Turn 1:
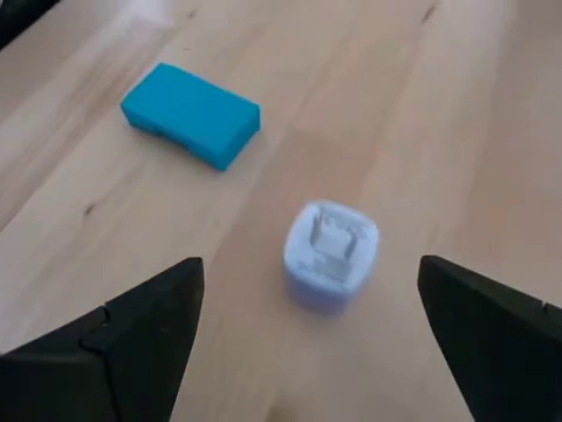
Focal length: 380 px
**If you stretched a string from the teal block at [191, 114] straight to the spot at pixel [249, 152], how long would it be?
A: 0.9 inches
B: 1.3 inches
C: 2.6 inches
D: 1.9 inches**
B

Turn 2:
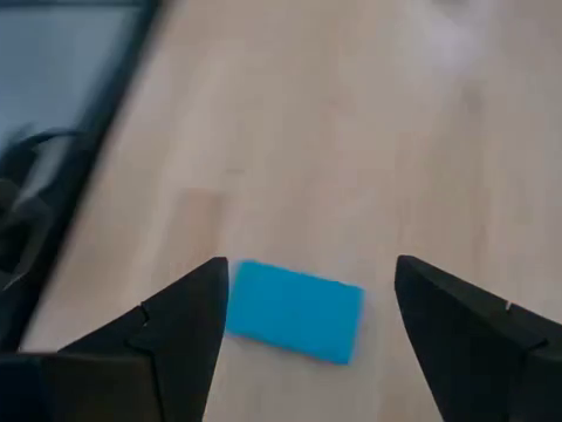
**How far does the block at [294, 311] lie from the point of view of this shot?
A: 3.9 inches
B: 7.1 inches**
B

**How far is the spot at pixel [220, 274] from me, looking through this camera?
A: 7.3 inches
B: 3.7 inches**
B

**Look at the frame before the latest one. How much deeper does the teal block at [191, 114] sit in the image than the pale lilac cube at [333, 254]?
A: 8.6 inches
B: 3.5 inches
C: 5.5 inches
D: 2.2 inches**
D

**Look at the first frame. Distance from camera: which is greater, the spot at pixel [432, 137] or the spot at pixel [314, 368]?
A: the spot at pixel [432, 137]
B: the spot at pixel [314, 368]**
A

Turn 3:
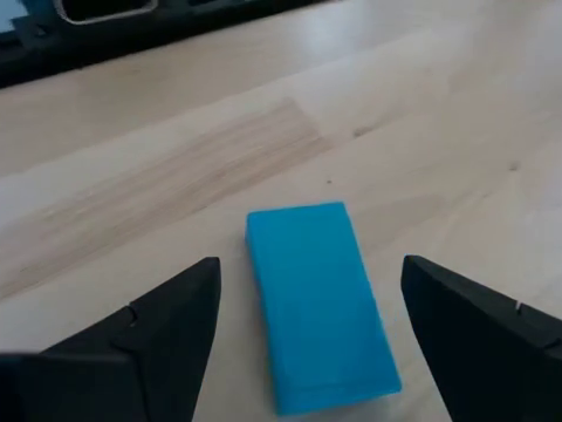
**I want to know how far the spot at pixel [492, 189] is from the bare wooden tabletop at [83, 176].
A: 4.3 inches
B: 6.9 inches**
B

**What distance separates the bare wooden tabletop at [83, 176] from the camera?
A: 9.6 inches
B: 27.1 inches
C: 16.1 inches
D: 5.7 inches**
D

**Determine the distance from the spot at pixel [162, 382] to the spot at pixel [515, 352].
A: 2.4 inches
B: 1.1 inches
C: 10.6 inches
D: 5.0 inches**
A

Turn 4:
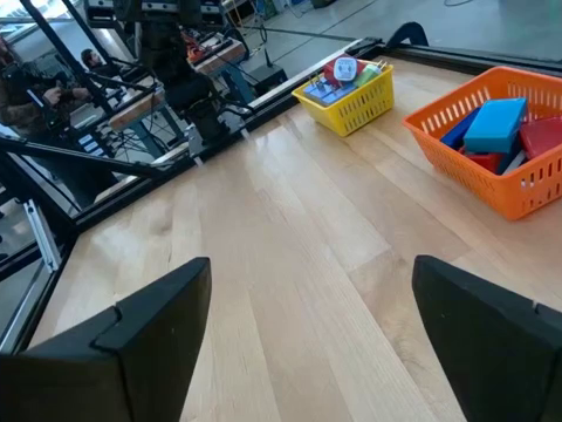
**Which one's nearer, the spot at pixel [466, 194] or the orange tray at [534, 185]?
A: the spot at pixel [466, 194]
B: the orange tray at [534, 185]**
B

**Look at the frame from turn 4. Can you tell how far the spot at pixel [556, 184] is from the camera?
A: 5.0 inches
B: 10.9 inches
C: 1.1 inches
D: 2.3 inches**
B

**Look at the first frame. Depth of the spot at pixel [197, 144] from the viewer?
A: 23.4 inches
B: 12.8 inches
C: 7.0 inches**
C

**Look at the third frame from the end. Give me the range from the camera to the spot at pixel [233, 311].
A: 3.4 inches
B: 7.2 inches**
B

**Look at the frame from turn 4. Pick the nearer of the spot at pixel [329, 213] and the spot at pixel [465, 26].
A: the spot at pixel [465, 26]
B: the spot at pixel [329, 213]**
B

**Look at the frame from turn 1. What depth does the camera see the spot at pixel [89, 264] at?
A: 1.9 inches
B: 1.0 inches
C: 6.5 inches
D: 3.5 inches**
C

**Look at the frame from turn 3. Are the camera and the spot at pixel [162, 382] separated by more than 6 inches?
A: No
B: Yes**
A

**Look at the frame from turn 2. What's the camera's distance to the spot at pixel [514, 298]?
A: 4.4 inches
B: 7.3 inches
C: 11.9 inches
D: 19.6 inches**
B

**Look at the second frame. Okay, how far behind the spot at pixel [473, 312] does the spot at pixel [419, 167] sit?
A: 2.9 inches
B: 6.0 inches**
B

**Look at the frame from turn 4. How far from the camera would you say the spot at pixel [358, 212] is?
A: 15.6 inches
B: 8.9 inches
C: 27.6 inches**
A

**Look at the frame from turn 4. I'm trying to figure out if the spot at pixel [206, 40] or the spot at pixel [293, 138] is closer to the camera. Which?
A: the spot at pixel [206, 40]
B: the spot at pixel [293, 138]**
B

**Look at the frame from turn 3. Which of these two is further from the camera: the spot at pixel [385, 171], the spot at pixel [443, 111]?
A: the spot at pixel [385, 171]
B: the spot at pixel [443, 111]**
B

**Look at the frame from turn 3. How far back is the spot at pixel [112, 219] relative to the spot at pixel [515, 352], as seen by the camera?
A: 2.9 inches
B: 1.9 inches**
A

